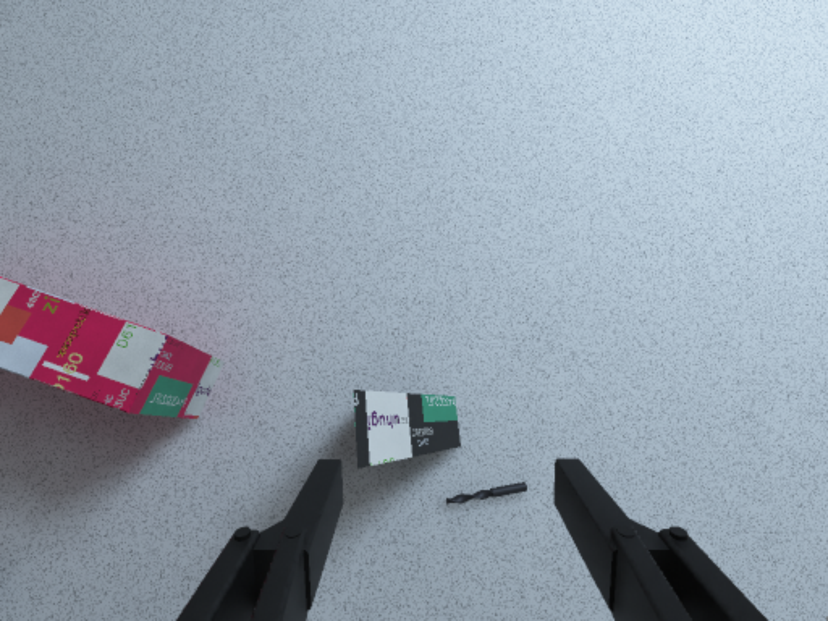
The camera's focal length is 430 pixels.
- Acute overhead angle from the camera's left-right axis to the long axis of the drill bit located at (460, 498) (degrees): 9
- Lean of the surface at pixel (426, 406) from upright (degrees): 33
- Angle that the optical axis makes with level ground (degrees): 73
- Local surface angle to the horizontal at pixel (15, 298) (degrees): 0
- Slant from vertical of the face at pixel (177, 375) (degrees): 0
